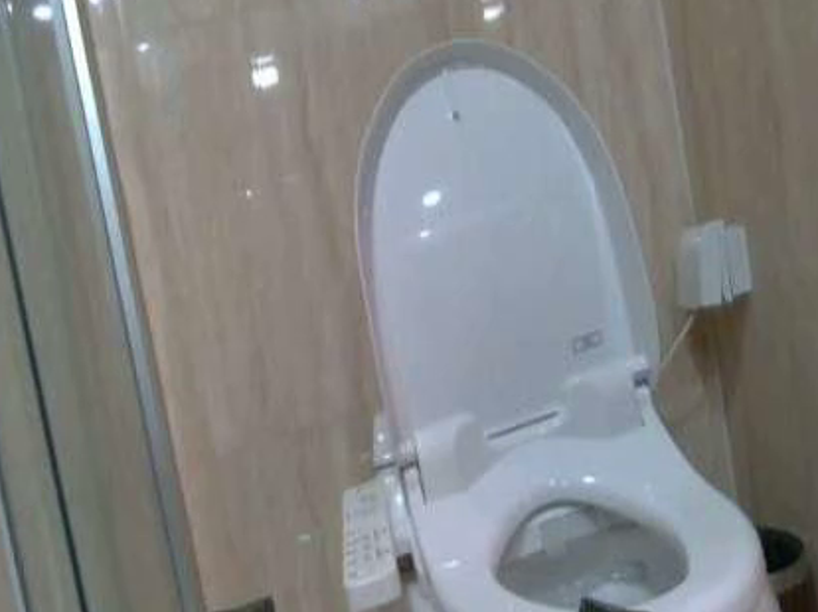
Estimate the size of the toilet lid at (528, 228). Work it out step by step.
Physical span ≈ 39.0 cm
Edges: (360, 258), (629, 211)
Span in pixels = √((629 - 360)² + (258 - 211)²) = 273 px
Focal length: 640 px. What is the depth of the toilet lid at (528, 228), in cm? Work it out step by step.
Distance from the camera = focal length × physical span / span in pixels = 640 × 39.0 / 273 = 91.4 cm
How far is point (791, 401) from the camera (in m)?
1.067
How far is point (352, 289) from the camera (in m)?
1.199
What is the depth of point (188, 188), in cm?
118.1
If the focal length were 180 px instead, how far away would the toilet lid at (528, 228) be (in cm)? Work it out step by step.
Distance from the camera = focal length × physical span / span in pixels = 180 × 39.0 / 273 = 25.7 cm
